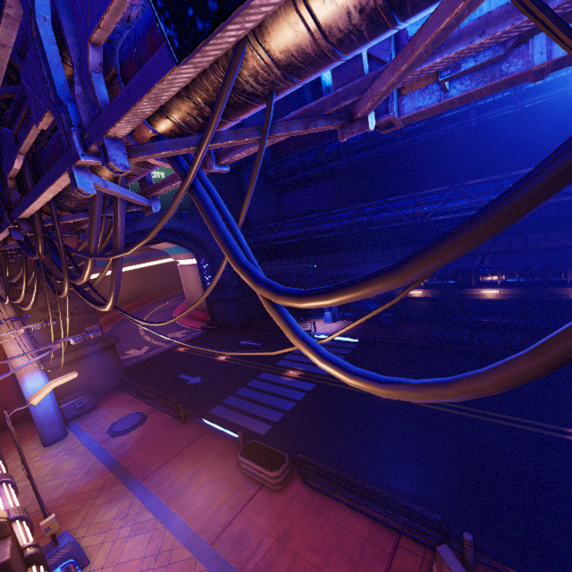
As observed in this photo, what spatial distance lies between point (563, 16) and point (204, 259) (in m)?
33.3

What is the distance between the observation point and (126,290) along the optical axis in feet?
188

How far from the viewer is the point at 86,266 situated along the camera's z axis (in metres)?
6.43

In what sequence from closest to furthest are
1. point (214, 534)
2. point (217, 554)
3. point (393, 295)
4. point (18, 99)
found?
1. point (18, 99)
2. point (217, 554)
3. point (214, 534)
4. point (393, 295)

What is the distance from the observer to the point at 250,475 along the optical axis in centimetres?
1162

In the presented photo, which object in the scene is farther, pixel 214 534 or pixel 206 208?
pixel 214 534

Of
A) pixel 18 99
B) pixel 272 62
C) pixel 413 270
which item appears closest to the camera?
pixel 413 270

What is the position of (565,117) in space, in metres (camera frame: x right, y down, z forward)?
(30.21, -18.22, 30.94)

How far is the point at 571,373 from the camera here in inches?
586

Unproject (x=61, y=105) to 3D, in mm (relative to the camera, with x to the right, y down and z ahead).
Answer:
(-2909, -2342, 3701)

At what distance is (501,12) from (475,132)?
42.7 metres

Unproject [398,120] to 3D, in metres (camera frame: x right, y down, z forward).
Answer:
(1.41, -2.09, 3.61)

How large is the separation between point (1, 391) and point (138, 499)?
49.5 ft

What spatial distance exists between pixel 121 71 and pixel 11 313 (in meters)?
20.0

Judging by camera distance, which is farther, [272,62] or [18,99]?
[18,99]

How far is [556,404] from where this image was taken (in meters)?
12.9

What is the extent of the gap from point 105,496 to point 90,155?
47.8 feet

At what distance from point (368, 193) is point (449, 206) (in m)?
16.6

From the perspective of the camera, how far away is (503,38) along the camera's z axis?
247 centimetres

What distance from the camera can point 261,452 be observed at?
1180cm

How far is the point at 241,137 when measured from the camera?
321cm

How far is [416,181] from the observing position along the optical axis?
31391 millimetres

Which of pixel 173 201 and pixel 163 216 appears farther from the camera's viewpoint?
pixel 163 216
